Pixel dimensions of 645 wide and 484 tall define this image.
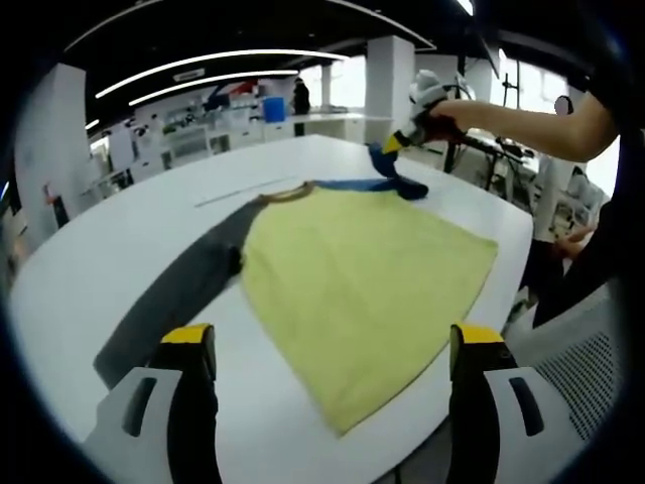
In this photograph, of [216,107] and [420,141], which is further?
[216,107]

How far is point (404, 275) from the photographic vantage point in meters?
0.265

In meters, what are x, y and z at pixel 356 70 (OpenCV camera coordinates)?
(0.660, -4.430, 4.390)

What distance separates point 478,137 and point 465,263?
0.615 m

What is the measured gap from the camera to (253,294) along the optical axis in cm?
23.8

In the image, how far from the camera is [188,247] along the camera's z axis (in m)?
0.309

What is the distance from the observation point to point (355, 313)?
0.220 metres

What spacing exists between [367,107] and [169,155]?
4074mm

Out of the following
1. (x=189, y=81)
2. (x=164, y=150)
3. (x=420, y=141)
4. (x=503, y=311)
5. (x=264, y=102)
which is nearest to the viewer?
(x=503, y=311)

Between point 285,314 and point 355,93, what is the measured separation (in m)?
6.005

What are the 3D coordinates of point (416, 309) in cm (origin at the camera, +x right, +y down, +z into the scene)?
(9.7, 8.2, 22.1)

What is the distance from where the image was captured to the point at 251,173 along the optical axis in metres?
0.605

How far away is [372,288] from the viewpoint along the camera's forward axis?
248mm

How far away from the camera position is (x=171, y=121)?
13.840ft

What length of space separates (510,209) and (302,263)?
583mm

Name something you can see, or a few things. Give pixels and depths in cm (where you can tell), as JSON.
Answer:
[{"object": "white table", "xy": [111, 252]}, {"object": "dark grey sleeve", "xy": [181, 292], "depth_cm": 22.9}, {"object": "mesh chair", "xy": [595, 373]}, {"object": "blue sleeve", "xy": [373, 187], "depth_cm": 48.4}, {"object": "yellow T-shirt", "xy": [363, 272], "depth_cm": 27.0}, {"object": "brown collar", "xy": [287, 194], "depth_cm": 45.8}]

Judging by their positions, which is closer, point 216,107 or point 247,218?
point 247,218

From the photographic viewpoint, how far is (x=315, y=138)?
1.072m
